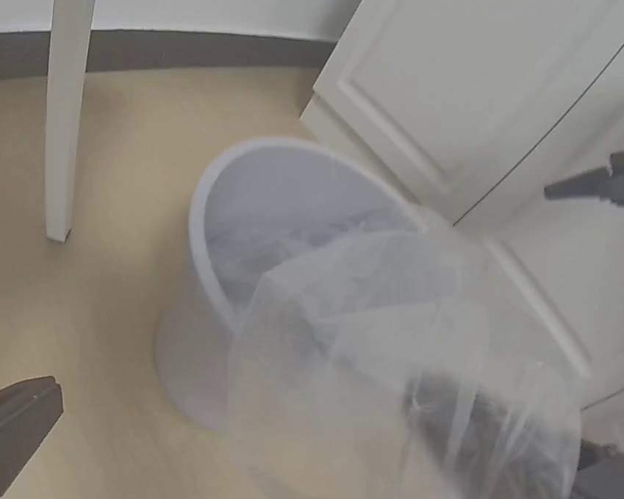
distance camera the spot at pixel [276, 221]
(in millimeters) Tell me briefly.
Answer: Seen from the camera, the spot at pixel [276, 221] lies at a depth of 377 mm.
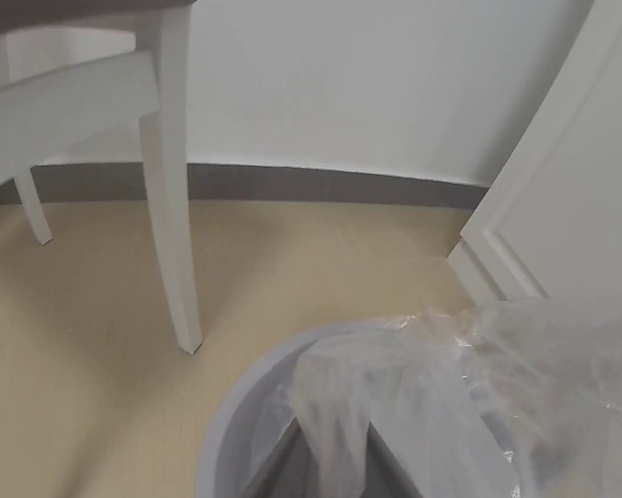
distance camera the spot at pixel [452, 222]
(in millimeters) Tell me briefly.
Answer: Seen from the camera, the spot at pixel [452, 222] lies at a depth of 828 mm.
